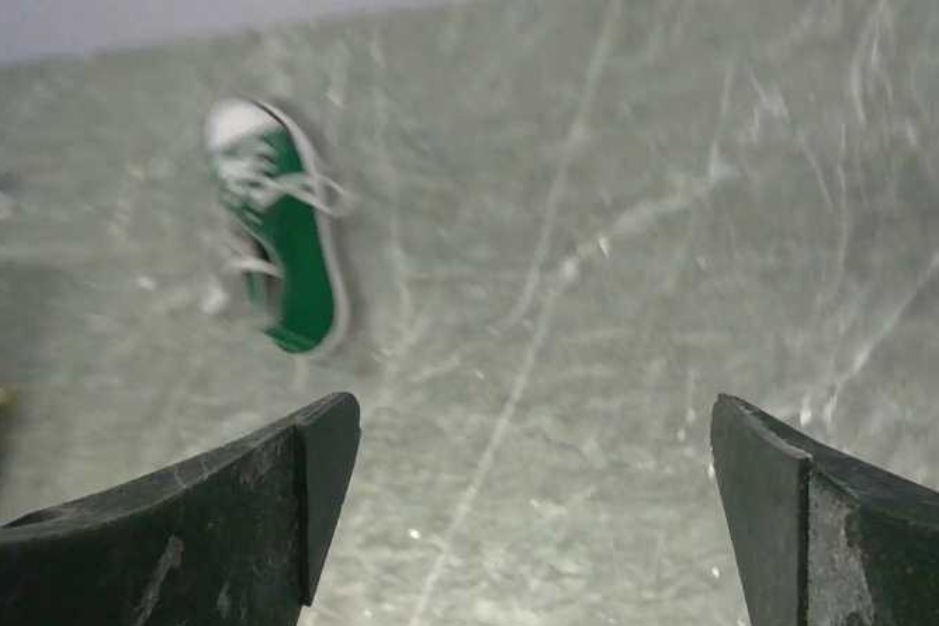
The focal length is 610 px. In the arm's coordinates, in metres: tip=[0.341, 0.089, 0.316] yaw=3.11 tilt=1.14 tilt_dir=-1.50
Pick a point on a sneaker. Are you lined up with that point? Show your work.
Sneaker: pixel (280, 239)
Where the gripper would land if it went straight down: (640, 468)
Offset right in the image ≈ -0.277 m
Offset up in the image ≈ 0.177 m
Image right, in the arm's axes = (cos(yaw), sin(yaw)) = (cos(3.11), sin(3.11)) = (-1.000, 0.032)
Image up, in the arm's axes = (-sin(yaw), cos(yaw)) = (-0.032, -1.000)
Move = offset right * image right + offset up * image up = -0.277 * (-1.000, 0.032) + 0.177 * (-0.032, -1.000) = (0.271, -0.186) m
New position = tip + move = (0.341, 0.089) + (0.271, -0.186) = (0.612, -0.097) m
Length of the move = sqrt(0.271^2 + (-0.186)^2) = 0.329 m
Lined up (within 0.02 m)? 0.329 >= 0.02, so no
